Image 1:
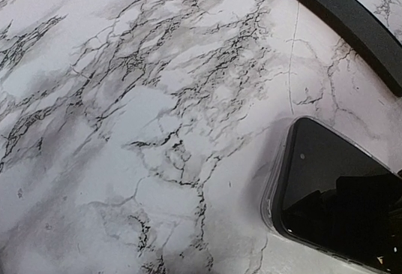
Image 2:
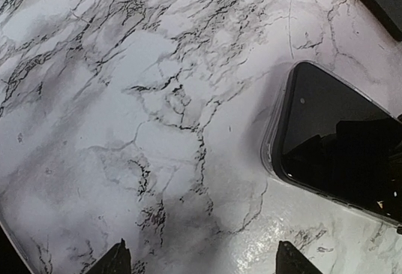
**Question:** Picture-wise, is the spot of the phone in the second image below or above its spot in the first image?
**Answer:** Above

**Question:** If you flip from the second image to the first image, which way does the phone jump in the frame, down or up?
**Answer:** Down

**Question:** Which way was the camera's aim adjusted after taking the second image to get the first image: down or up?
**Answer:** Up

